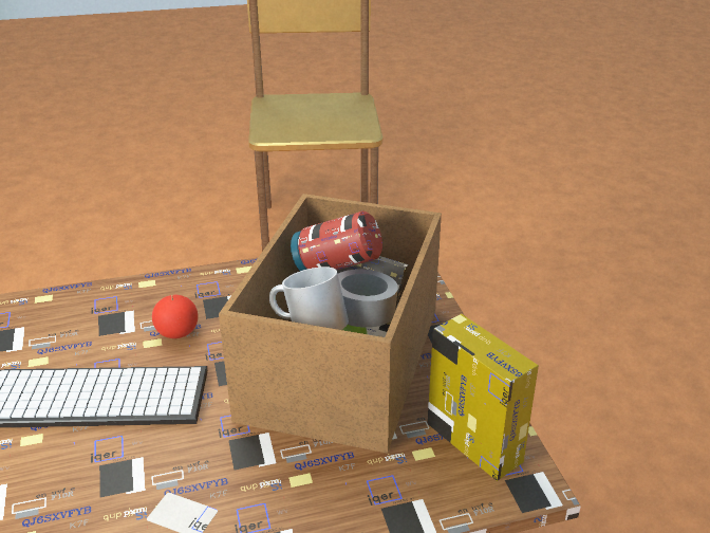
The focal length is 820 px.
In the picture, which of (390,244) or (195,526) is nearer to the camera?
(195,526)

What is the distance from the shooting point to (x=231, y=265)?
1.722 meters

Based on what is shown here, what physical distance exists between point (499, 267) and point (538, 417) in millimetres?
751

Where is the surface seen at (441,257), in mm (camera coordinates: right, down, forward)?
(310, -32, 2948)

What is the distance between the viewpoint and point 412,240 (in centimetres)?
150.0

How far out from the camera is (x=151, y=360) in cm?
147.5

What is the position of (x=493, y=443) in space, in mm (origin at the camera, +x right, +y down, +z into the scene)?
(205, 261, 1203)

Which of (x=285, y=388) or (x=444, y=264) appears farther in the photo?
(x=444, y=264)

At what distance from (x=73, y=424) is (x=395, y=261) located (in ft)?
1.986

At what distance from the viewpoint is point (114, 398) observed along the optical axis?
136.9 centimetres

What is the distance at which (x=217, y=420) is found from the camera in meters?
1.348

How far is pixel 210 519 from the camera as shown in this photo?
3.876 feet

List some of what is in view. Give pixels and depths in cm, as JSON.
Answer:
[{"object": "mug", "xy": [313, 299], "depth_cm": 122.7}, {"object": "card", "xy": [182, 514], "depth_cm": 119.0}, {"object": "jar", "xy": [337, 242], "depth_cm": 136.0}, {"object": "keyboard", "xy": [67, 398], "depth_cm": 137.5}]

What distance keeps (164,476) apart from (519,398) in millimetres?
542

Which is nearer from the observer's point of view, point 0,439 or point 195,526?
point 195,526

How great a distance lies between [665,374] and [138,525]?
5.717 feet

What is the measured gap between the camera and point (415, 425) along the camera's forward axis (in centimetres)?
133.2

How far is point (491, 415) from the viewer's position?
118.2 centimetres
